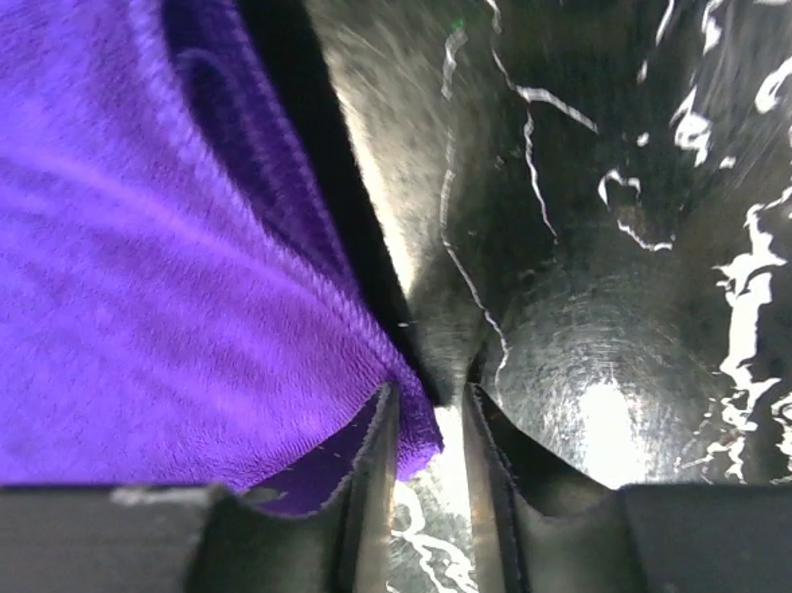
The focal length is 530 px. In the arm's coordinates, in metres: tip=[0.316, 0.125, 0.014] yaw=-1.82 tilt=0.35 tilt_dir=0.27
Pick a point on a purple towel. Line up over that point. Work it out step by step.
Purple towel: pixel (190, 335)
Where the gripper would land: (431, 391)
Gap right in the picture ≈ -0.068 m
Gap up in the picture ≈ 0.017 m
Picture right, in the arm's axes = (cos(yaw), sin(yaw)) = (cos(-1.82), sin(-1.82)) = (-0.247, -0.969)
Picture up, in the arm's axes = (-sin(yaw), cos(yaw)) = (0.969, -0.247)
Move = gap right · picture right + gap up · picture up = -0.068 · (-0.247, -0.969) + 0.017 · (0.969, -0.247) = (0.033, 0.062) m
Target = tip + move = (0.316, 0.125) + (0.033, 0.062) = (0.349, 0.187) m
Length of the move = √(0.033² + 0.062²) = 0.070 m
Already lined up (within 0.02 m)? 0.070 ≥ 0.02, so no
